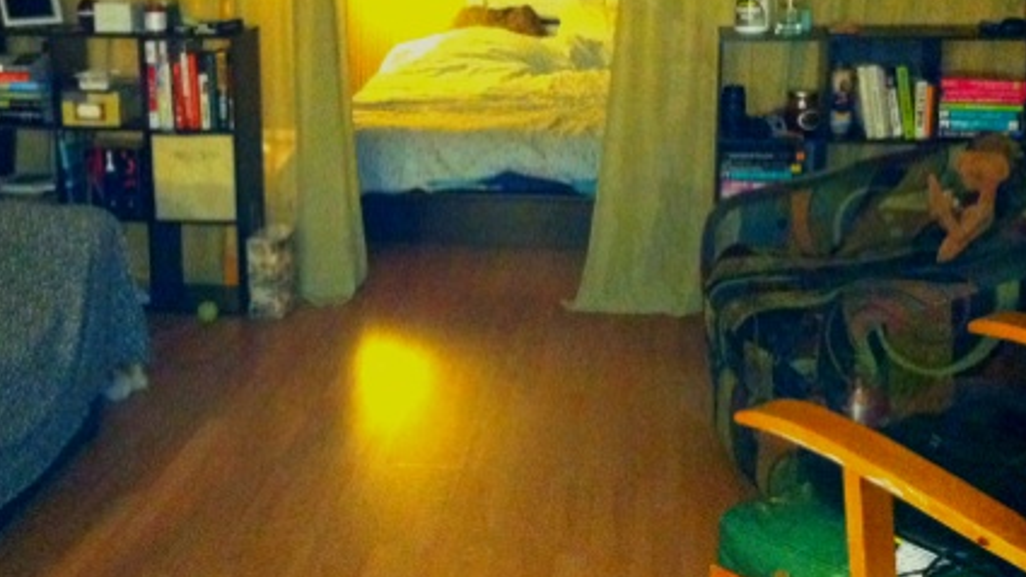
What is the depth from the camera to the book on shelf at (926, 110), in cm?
433.6
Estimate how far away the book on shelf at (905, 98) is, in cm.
434.8
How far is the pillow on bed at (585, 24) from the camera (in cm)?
686.9
